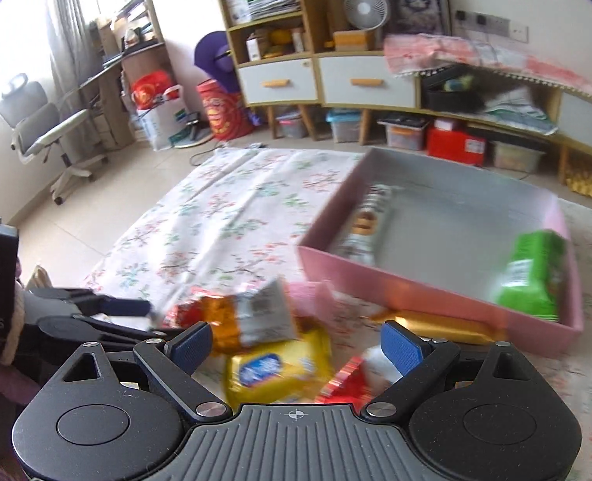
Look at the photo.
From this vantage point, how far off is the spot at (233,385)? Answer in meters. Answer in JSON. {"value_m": 0.187}
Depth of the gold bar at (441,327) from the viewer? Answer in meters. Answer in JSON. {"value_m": 0.177}
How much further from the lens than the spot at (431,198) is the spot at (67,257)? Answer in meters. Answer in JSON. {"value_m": 0.702}
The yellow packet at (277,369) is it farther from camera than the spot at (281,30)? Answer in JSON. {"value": false}
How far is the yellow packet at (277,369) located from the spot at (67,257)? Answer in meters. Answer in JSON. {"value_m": 1.335}
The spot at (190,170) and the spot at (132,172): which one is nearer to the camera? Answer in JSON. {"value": "spot at (190,170)"}
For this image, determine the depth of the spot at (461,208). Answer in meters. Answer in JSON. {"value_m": 0.310}
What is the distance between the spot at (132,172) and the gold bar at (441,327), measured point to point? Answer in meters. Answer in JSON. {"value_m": 1.824}
